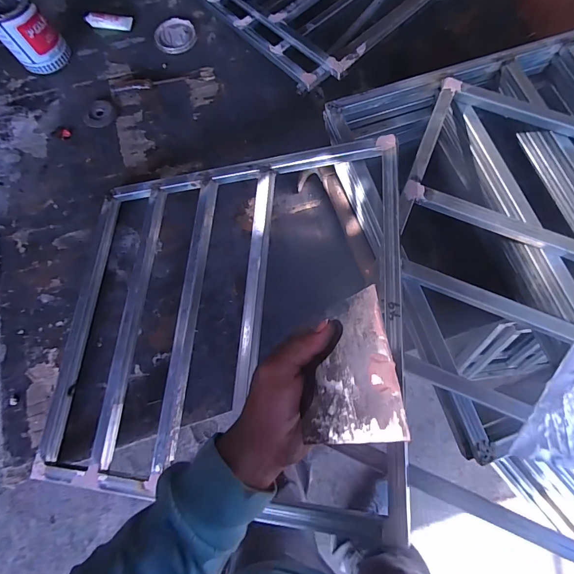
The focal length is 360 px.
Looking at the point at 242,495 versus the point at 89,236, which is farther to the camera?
the point at 89,236

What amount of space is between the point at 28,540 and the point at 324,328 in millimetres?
1555

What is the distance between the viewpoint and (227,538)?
31.4 centimetres

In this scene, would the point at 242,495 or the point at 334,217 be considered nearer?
the point at 242,495

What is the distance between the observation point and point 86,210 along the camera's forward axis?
763mm

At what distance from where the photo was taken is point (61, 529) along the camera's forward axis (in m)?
1.38

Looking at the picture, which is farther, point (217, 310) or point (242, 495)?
point (217, 310)

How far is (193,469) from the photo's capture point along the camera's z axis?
1.071 ft

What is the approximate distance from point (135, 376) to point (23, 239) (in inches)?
13.79

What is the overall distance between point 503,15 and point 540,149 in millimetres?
462

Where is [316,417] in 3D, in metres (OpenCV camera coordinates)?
(0.026, 0.105, 0.305)

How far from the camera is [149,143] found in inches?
29.92

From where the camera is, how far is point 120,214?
708mm

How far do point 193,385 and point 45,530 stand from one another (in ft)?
3.80

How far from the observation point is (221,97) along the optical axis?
30.29 inches

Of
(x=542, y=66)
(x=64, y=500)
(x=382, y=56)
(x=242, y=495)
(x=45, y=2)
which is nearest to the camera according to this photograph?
(x=242, y=495)

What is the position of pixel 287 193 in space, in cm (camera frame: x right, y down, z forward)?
(0.4, -18.4, 69.6)

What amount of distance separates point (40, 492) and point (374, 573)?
1158 mm

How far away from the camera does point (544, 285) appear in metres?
0.47

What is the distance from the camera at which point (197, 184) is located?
24.83 inches

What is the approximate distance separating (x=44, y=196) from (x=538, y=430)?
86.6 centimetres

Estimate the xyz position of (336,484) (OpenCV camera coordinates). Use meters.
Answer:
(0.175, 0.653, 1.255)

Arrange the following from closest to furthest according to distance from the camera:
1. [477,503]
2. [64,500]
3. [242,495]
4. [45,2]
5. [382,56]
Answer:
1. [242,495]
2. [477,503]
3. [382,56]
4. [45,2]
5. [64,500]
